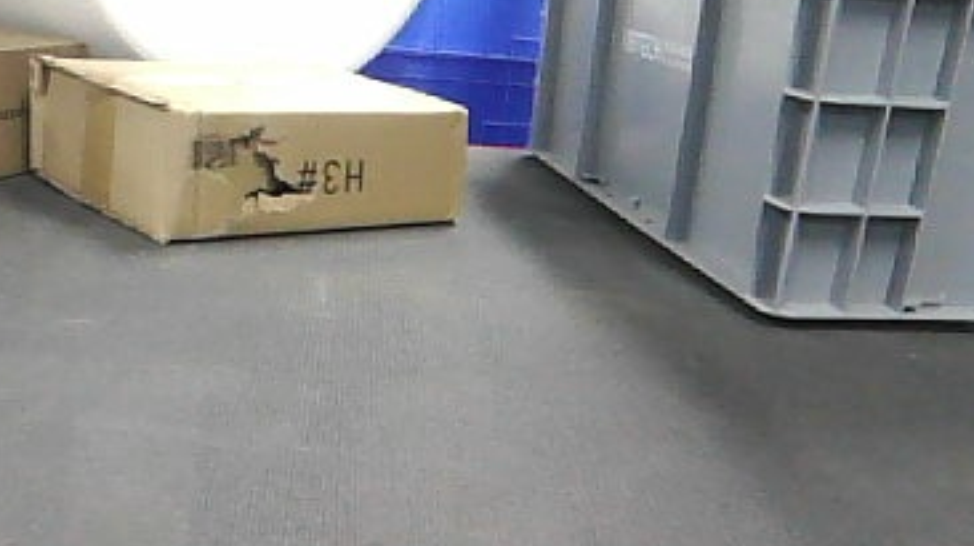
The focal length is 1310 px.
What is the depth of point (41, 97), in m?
0.987
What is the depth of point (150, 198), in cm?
87.7
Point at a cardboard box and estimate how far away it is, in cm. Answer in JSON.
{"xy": [179, 150], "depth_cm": 85.4}
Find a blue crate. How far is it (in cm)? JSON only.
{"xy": [493, 86], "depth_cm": 154.9}
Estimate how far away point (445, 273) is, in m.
0.863
